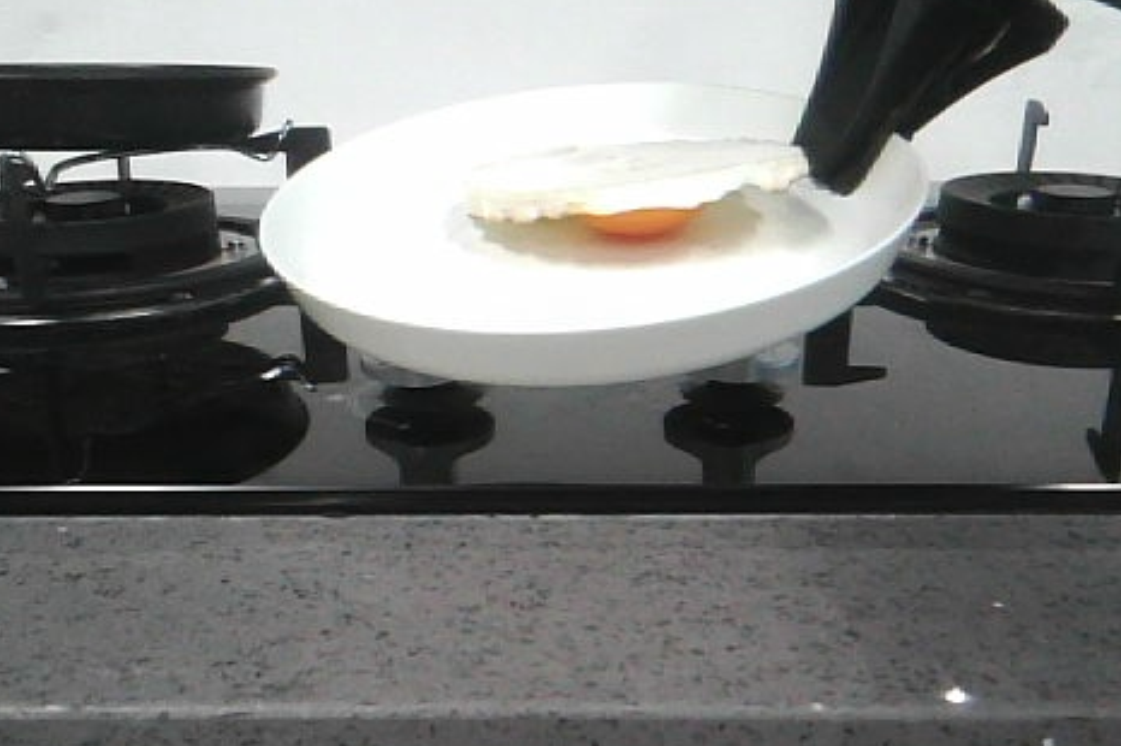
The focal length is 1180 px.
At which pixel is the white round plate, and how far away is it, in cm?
(369, 215), 37.6 cm
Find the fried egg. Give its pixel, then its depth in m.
(626, 188), 0.304 m
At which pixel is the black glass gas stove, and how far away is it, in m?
(1076, 340), 0.444 m
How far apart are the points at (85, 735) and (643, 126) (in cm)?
27.6
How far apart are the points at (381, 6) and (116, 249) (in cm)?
34.7
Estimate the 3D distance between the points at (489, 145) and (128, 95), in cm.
14.8
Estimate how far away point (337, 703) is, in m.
0.234
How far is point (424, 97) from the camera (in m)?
0.768
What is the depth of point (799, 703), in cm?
23.3
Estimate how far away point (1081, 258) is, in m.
0.469
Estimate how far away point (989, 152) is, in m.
0.775
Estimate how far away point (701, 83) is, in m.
0.760
